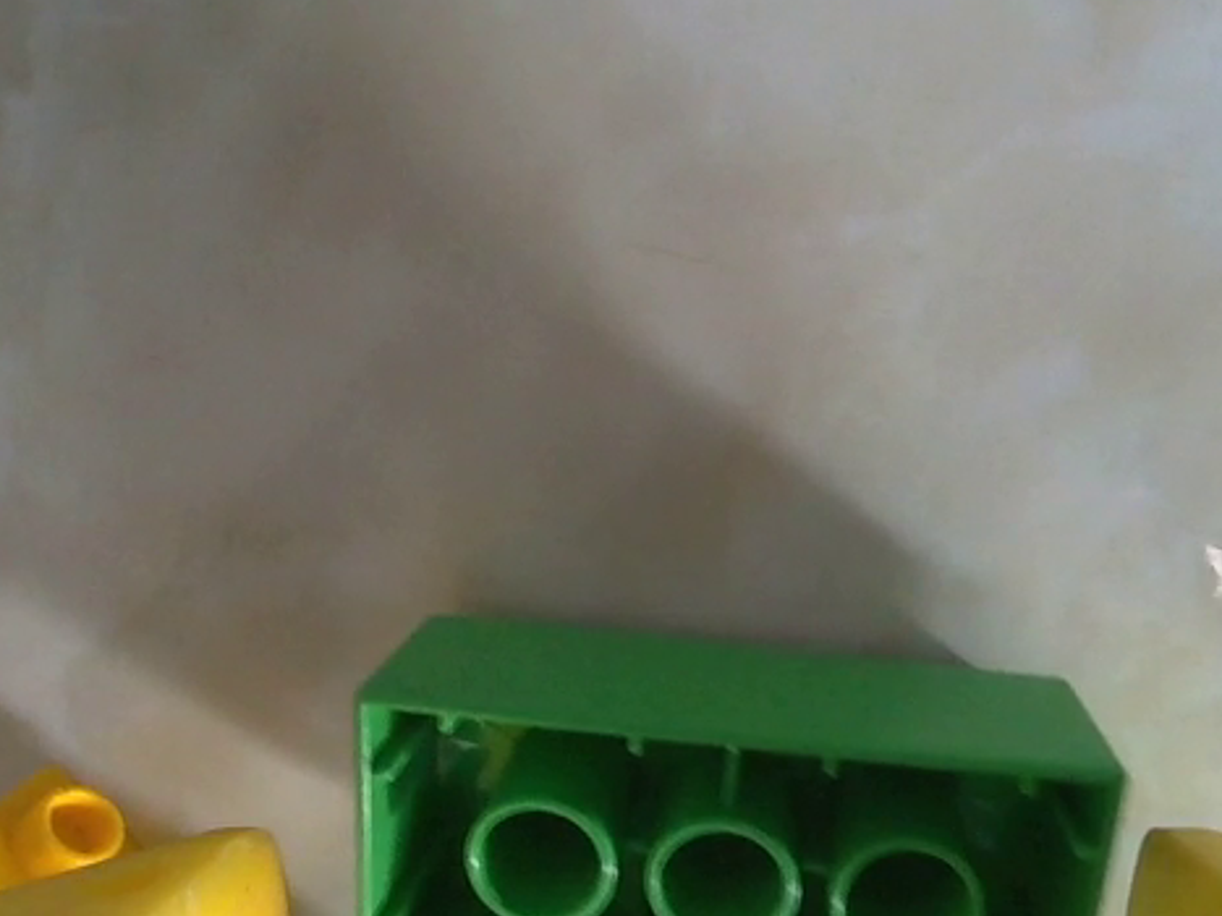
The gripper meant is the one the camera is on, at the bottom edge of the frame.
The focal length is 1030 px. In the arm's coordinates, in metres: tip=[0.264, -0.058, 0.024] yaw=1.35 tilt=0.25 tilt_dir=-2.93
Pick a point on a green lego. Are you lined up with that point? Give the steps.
Green lego: pixel (731, 859)
Going straight down, the gripper lands at: (711, 881)
Gap right in the picture ≈ 0.002 m
Gap up in the picture ≈ 0.004 m
Picture right, in the arm's axes = (cos(yaw), sin(yaw)) = (cos(1.35), sin(1.35)) = (0.219, 0.976)
Picture up, in the arm's axes = (-sin(yaw), cos(yaw)) = (-0.976, 0.219)
Move = gap right * picture right + gap up * picture up = 0.002 * (0.219, 0.976) + 0.004 * (-0.976, 0.219) = (-0.003, 0.003) m
Goal = tip + move = (0.264, -0.058) + (-0.003, 0.003) = (0.261, -0.055) m
Distance to move = sqrt((-0.003)^2 + 0.003^2) = 0.004 m
Lined up (within 0.02 m)? 0.004 < 0.02, so yes
